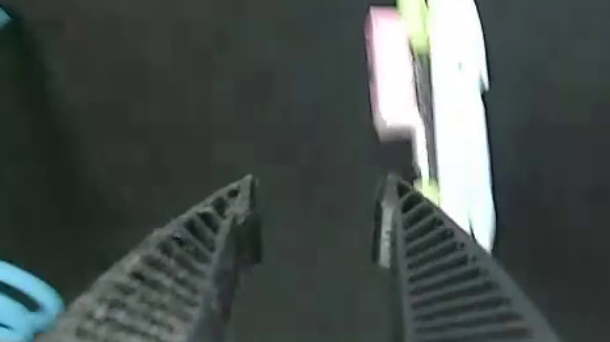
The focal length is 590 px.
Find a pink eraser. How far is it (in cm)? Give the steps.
Pixel: (391, 95)
Edges: (370, 73), (412, 69)
Size in the image = sqrt((412 - 370)**2 + (73 - 69)**2) = 42 px
Actual size ~ 2.0 cm
Depth = focal length * actual size / size in the image = 590 * 2.0 / 42 = 28.1 cm
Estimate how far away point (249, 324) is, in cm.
23.4
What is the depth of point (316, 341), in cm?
23.2
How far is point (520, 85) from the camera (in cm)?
28.6
